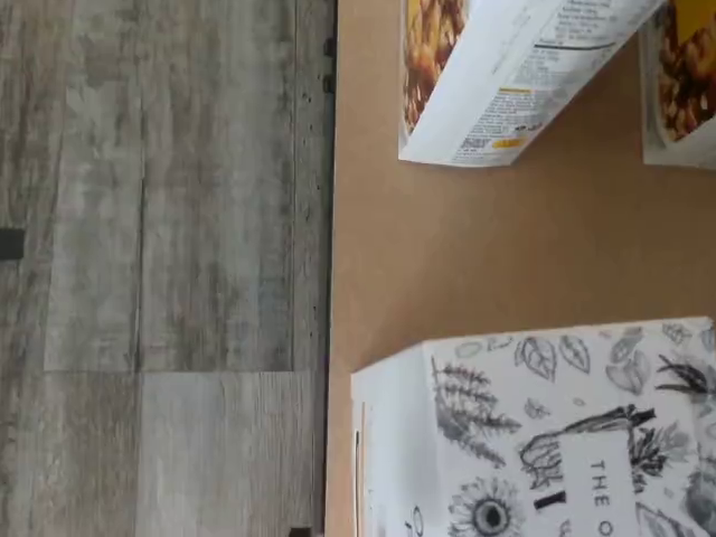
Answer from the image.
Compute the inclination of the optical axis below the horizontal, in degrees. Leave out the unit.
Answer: 78
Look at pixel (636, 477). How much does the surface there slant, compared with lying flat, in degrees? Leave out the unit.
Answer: 3
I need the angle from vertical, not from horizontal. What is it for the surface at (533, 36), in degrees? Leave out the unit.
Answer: 0
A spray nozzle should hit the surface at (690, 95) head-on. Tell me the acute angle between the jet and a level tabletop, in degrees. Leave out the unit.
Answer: 1
